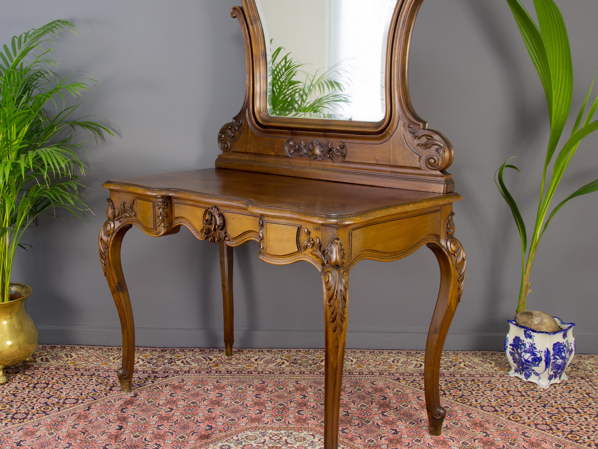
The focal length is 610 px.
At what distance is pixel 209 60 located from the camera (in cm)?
301

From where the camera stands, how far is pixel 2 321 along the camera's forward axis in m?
2.70

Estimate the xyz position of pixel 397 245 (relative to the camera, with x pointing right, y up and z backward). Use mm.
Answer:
(318, -67, -2041)

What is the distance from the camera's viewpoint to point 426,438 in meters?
2.36

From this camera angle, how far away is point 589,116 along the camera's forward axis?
8.51 ft

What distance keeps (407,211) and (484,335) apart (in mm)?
1448

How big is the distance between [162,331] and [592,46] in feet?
8.38

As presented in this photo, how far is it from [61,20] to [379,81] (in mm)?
1633

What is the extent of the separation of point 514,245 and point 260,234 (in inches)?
66.0

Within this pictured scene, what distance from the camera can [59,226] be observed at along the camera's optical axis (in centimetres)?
314

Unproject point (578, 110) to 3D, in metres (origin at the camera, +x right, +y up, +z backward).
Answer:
(1.35, 0.55, -3.04)

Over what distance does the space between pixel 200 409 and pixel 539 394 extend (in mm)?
1465

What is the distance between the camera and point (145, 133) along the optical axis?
3074mm

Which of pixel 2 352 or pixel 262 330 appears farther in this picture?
pixel 262 330

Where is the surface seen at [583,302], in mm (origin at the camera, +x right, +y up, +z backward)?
(1432, -389, -3237)

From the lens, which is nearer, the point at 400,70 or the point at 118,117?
the point at 400,70

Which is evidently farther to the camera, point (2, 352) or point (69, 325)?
point (69, 325)

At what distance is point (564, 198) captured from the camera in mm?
3144

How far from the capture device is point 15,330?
2.72 meters

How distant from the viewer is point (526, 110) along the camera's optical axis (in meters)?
3.03

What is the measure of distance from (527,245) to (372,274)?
30.9 inches
